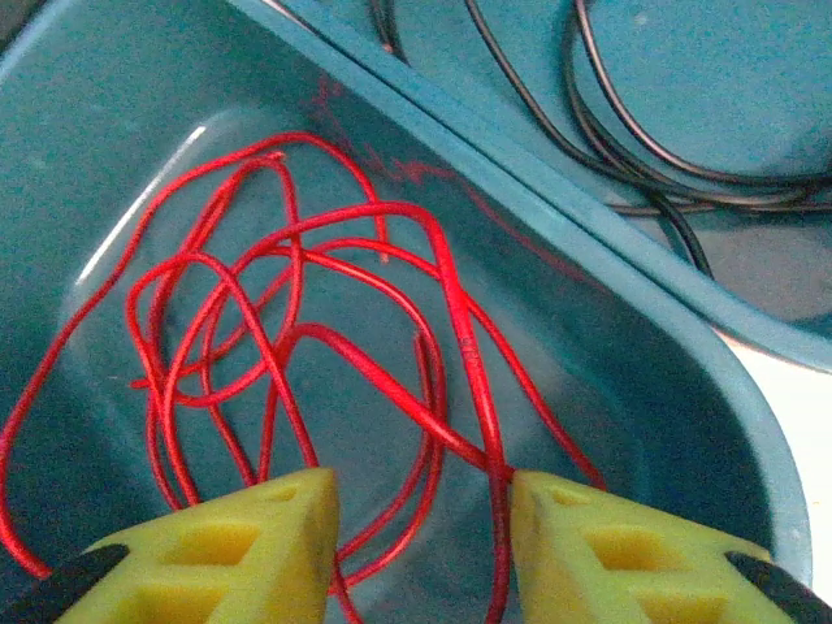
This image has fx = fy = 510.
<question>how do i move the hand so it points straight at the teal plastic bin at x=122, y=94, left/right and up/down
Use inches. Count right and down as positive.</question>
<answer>[-4.3, -2.4]</answer>
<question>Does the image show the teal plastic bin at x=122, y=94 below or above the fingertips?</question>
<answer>above</answer>
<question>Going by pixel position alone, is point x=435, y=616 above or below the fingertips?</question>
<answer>below</answer>
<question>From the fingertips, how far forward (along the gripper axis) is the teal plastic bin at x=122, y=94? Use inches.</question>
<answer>5.0</answer>
